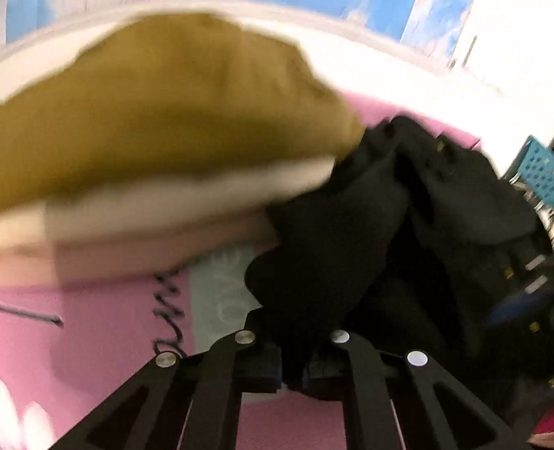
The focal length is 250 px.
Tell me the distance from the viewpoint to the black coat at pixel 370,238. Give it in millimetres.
approximately 114 millimetres
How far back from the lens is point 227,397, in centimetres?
approximately 5.5 centimetres
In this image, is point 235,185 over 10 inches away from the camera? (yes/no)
no
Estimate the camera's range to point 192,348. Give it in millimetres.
approximately 129 millimetres
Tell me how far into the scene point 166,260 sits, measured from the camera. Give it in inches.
approximately 5.7 inches
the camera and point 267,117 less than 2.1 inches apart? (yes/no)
no
